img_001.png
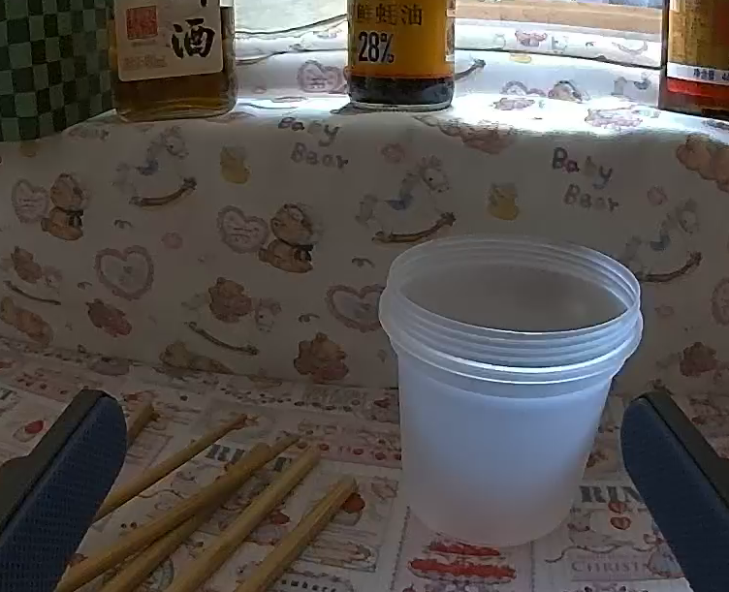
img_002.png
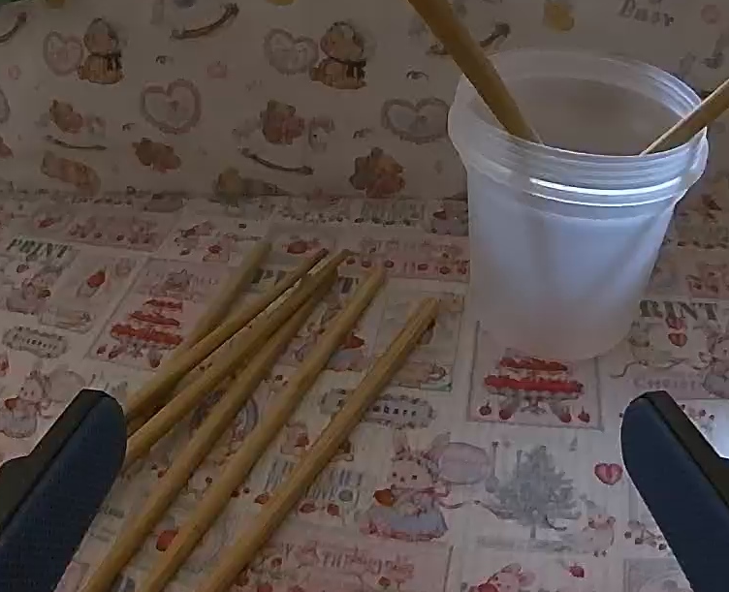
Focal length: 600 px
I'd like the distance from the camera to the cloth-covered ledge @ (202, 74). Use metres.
about 0.288 meters
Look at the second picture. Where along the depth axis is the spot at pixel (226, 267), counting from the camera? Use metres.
about 0.302 meters
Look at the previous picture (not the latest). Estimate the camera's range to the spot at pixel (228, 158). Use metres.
about 0.285 meters
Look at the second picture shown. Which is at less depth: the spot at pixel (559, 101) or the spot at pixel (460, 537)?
the spot at pixel (460, 537)
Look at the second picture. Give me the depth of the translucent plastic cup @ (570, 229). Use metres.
about 0.187 meters
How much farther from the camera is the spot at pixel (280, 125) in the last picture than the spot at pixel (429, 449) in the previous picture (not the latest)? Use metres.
0.088 meters
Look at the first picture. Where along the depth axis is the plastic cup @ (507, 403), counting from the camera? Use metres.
about 0.187 meters
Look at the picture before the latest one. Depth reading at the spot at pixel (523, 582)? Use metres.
about 0.206 meters
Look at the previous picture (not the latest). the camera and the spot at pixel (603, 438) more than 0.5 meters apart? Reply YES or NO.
NO
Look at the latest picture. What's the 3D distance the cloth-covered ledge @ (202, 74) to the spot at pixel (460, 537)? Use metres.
about 0.250 meters
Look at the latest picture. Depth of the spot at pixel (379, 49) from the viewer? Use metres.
about 0.267 meters
